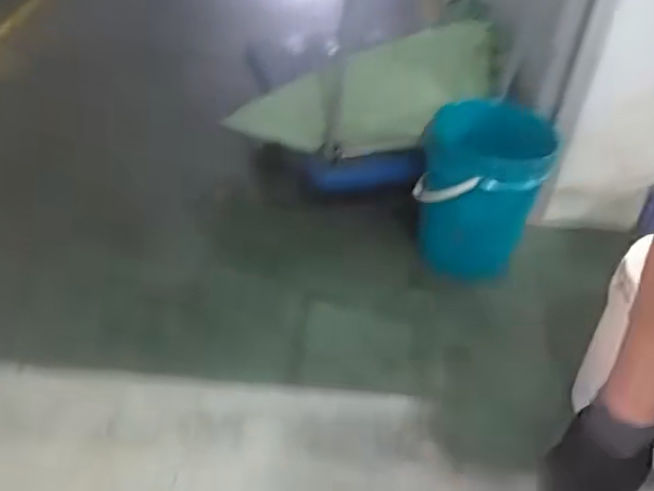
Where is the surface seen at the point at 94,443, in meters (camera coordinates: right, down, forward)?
(-0.428, 0.363, 1.197)

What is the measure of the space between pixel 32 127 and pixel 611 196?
6.069 ft

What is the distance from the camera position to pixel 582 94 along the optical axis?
161.7 cm

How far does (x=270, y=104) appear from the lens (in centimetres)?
164.6

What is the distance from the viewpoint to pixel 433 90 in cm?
163.5

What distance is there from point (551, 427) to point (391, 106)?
84.1cm

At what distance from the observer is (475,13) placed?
198.2cm

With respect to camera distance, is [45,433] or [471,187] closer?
[45,433]

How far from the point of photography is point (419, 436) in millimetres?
1270

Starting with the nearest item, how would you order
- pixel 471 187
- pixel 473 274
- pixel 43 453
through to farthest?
pixel 43 453, pixel 471 187, pixel 473 274

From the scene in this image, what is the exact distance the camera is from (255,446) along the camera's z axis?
1.230m

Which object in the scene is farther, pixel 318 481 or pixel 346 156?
pixel 346 156

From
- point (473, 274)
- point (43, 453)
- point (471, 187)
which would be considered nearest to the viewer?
point (43, 453)

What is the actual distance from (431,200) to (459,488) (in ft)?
2.080

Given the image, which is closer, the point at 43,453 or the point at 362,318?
the point at 43,453

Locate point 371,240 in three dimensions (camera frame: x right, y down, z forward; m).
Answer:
(0.113, -0.013, 1.678)

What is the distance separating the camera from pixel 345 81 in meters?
1.603

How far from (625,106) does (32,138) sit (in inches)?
71.46

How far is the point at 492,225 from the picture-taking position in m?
1.509

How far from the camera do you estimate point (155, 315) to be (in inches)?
60.57

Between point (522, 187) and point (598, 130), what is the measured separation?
0.376 meters

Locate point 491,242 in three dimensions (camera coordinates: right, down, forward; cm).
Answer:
(38.9, -0.8, 154.0)

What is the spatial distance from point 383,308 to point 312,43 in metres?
1.102
